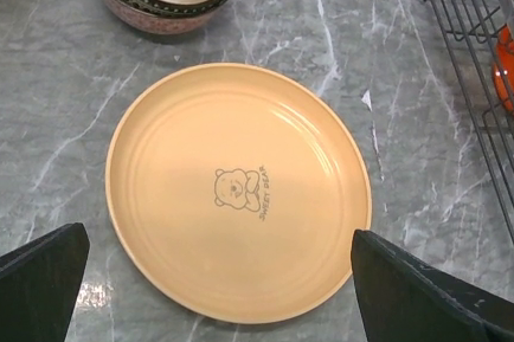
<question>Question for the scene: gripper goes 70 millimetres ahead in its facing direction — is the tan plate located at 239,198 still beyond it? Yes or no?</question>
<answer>Yes.</answer>
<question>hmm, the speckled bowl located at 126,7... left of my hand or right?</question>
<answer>left</answer>
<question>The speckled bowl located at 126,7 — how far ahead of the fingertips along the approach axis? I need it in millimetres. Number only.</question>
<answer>222</answer>
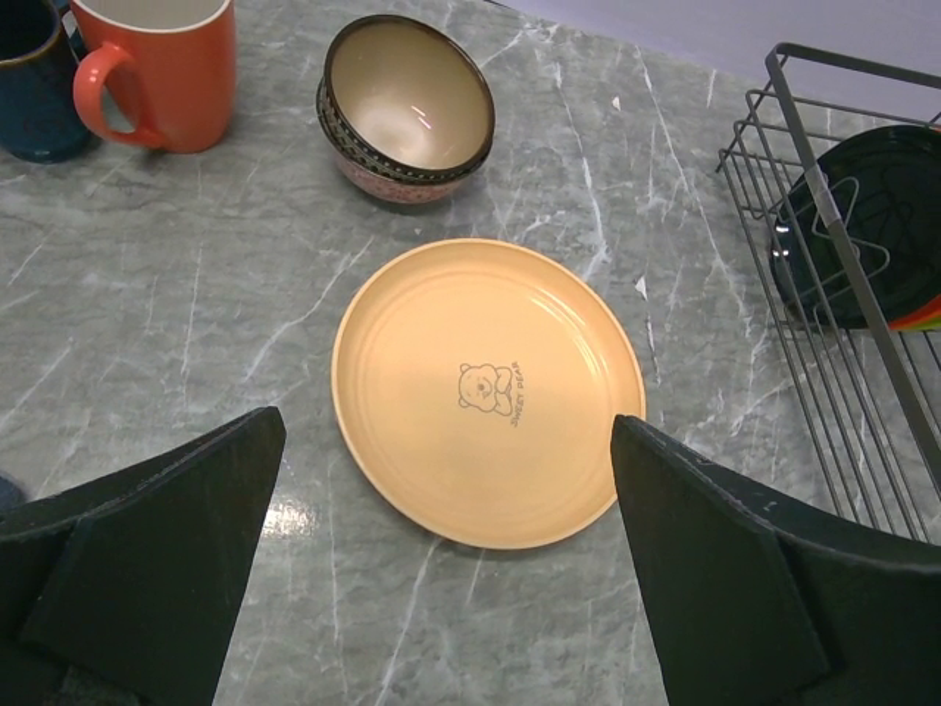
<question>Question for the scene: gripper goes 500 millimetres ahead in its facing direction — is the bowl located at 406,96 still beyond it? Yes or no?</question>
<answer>No.</answer>
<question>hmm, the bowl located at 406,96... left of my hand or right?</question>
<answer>left</answer>
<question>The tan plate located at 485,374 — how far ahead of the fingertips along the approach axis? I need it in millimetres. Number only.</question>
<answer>148</answer>
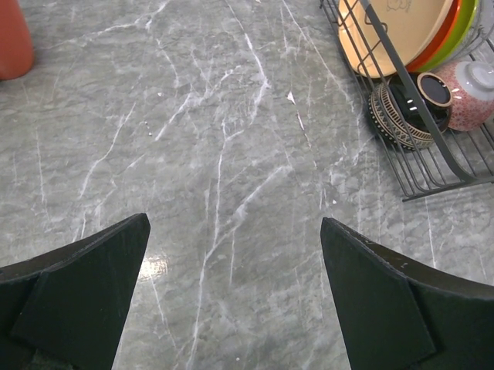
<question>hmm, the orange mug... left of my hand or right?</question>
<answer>left</answer>
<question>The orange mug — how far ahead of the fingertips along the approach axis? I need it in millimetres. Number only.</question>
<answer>230</answer>
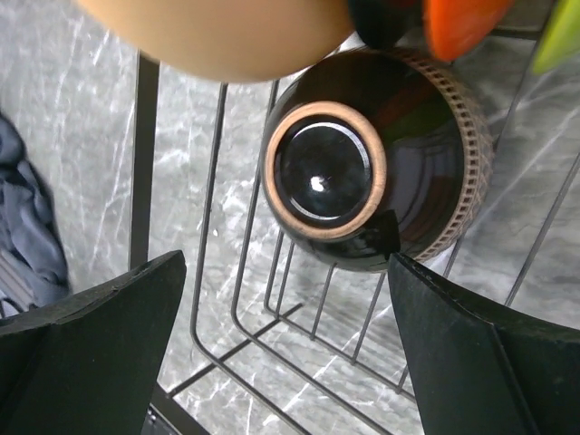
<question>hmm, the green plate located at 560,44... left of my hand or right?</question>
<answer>right</answer>
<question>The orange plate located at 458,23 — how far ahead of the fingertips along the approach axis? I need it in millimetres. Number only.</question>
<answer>18</answer>
